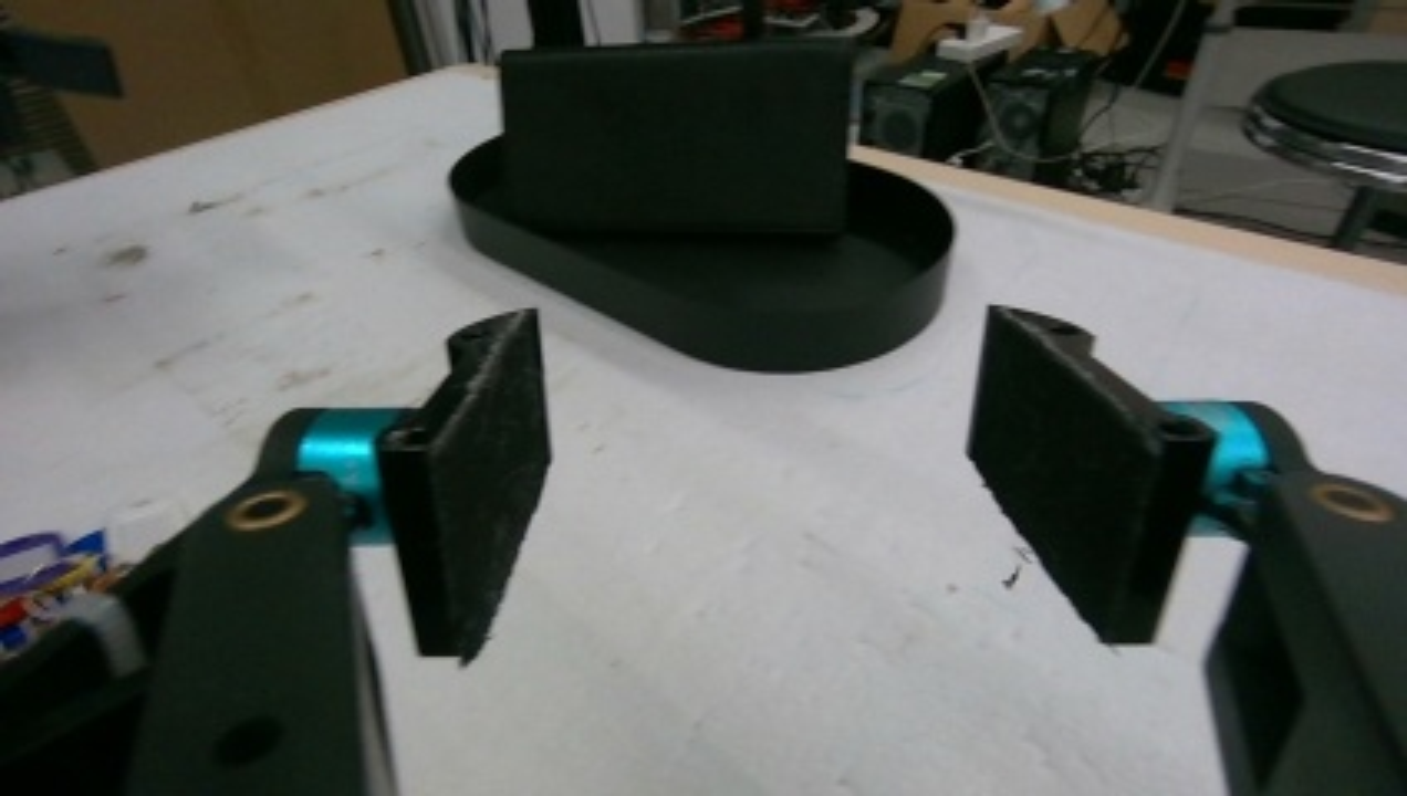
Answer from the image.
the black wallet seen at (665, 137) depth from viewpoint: 36.9 centimeters
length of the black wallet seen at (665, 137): 17.9 centimeters
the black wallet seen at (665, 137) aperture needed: 9.1 centimeters
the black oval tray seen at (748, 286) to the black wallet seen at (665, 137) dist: 9.3 centimeters
